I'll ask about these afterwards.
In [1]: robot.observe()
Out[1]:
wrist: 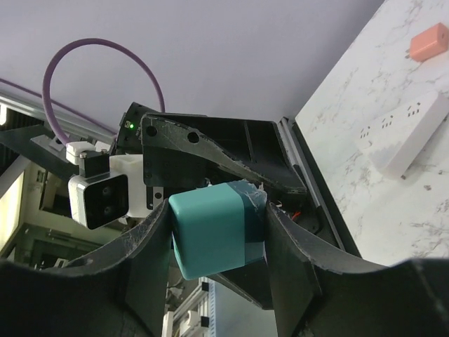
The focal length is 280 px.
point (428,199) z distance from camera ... 37 centimetres
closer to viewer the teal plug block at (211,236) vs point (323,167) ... the teal plug block at (211,236)
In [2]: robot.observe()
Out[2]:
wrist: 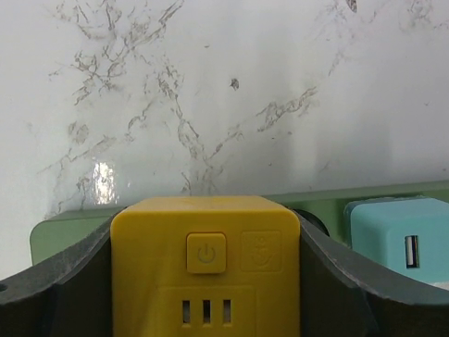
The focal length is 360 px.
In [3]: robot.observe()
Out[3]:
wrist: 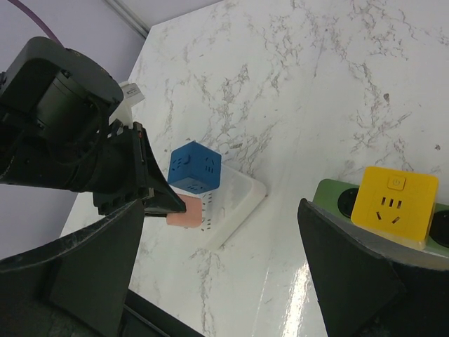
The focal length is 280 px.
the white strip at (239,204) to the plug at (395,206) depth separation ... 15 centimetres
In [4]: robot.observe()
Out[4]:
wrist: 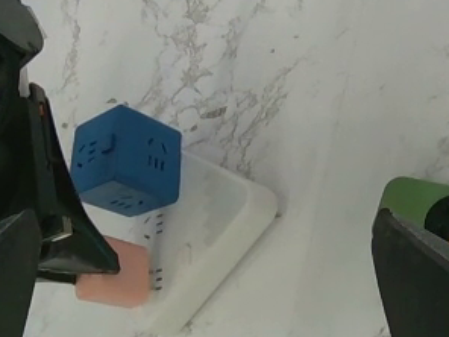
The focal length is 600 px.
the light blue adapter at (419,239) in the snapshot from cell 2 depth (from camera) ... 14 centimetres
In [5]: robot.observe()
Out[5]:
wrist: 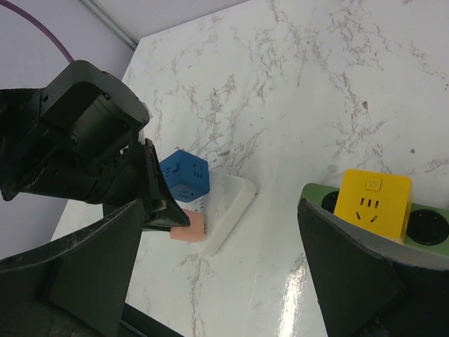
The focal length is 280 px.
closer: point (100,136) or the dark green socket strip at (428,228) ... point (100,136)
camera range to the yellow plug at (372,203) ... 26 centimetres
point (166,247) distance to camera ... 49 centimetres
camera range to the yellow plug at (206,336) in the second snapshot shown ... 10 centimetres
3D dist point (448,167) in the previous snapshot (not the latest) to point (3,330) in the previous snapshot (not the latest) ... 32 centimetres
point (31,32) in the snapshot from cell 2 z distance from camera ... 21 centimetres
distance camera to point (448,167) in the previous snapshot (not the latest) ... 38 centimetres
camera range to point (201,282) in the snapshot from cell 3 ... 43 centimetres
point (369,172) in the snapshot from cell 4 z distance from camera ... 41 centimetres
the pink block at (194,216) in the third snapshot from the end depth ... 38 centimetres
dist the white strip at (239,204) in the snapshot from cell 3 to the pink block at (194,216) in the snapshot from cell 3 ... 7 centimetres
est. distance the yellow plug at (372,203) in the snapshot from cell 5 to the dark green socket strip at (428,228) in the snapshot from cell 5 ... 8 centimetres
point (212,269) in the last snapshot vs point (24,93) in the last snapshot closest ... point (24,93) in the last snapshot
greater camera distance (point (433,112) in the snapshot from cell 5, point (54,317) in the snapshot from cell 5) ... point (433,112) in the snapshot from cell 5
